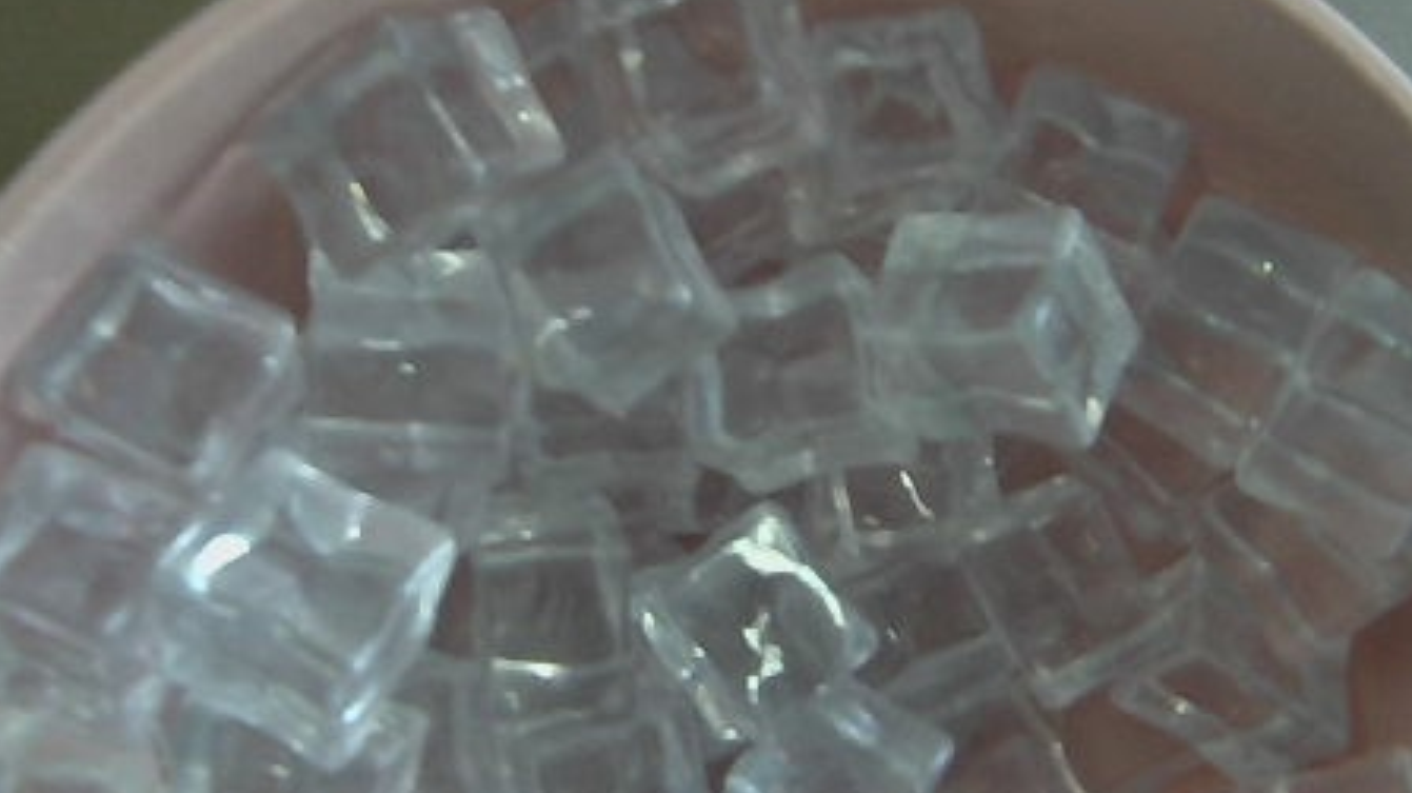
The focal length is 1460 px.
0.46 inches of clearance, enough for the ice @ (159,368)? no
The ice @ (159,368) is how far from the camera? Its depth is about 15.5 centimetres.
